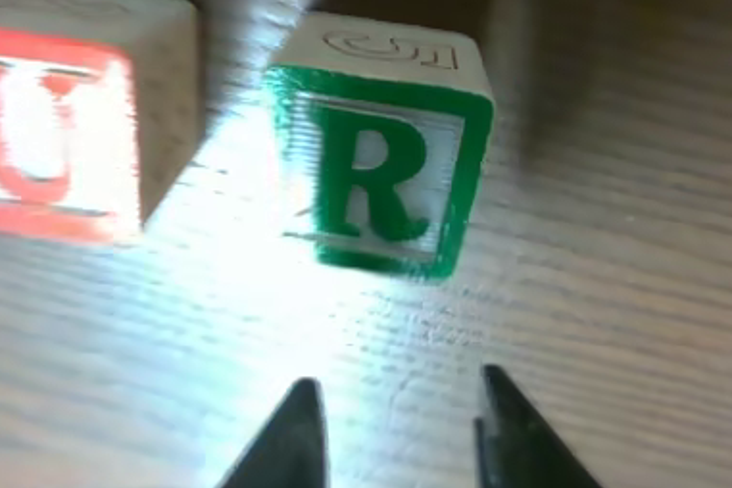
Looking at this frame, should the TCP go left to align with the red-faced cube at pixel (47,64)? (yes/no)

Yes.

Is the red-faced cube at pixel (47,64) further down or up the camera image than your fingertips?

Up.

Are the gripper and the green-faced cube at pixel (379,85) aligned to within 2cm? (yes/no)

No.

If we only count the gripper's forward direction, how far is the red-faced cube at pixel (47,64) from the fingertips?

0.3in.

